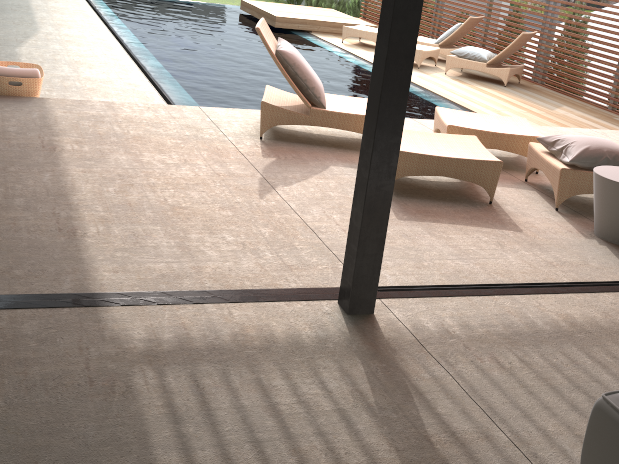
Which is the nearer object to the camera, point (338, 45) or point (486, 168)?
point (486, 168)

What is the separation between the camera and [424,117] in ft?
32.2

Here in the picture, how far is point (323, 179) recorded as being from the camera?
19.0 ft

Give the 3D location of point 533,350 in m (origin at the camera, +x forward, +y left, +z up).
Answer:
(3.69, -0.93, -0.49)

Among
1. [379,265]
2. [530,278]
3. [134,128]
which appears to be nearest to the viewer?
[379,265]

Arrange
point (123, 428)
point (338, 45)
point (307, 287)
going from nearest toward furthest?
point (123, 428), point (307, 287), point (338, 45)

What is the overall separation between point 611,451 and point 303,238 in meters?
2.40

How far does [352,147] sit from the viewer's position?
6727mm

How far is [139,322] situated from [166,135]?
3.06 metres

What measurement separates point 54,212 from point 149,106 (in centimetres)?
274

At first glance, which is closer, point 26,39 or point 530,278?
point 530,278

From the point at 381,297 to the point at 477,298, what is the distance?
1.58 feet

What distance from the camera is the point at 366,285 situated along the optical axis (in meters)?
3.77

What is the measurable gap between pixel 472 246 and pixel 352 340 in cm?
156

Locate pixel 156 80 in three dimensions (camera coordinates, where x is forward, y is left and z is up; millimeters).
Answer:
(9827, 1707, 1693)

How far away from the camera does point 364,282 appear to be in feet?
12.3

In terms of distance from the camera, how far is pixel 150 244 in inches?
170

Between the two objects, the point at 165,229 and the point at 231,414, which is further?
the point at 165,229

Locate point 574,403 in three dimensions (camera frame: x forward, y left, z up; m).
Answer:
(3.30, -0.98, -0.63)

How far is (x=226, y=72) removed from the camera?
10.9 meters

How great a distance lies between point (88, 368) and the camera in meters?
3.12

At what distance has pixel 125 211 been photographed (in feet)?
15.5

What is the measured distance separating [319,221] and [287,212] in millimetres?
203
